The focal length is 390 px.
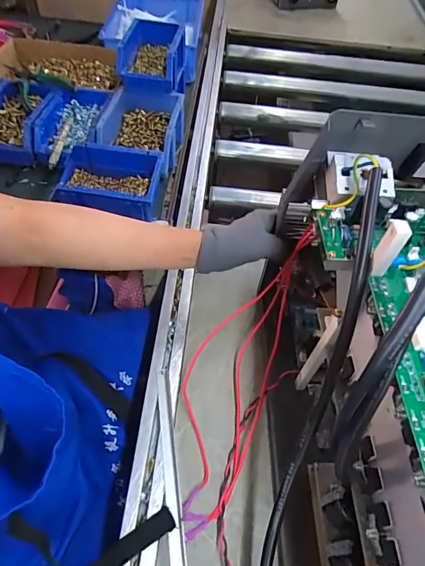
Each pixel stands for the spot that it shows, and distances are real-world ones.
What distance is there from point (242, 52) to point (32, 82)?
2.024ft

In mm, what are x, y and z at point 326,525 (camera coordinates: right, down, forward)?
(116, 245, 399)

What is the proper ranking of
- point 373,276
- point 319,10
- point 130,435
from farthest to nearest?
point 319,10 > point 130,435 > point 373,276

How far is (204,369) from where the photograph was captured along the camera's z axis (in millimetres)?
512

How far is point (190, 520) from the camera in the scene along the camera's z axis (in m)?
0.412

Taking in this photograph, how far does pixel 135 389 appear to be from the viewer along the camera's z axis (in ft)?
1.990

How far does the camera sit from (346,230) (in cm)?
34.2

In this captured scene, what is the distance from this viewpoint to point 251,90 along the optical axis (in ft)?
3.355

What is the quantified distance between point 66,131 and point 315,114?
0.548 meters

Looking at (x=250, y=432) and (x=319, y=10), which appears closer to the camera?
(x=250, y=432)

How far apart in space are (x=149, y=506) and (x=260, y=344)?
23.2cm

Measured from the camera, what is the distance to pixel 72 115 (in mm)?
711

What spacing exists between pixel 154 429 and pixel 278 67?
1.052 m

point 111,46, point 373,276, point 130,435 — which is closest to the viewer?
point 373,276

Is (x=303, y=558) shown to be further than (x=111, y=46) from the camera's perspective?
No

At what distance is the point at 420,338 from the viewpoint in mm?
267

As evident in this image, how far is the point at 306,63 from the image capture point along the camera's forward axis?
1.110 m

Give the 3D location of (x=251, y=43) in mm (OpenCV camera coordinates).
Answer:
(113, -704, 1157)

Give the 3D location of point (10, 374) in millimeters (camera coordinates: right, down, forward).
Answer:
(-155, 70, 302)

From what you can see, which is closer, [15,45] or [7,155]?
[7,155]

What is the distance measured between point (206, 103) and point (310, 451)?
72.8 cm

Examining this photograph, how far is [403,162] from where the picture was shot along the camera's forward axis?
1.307ft
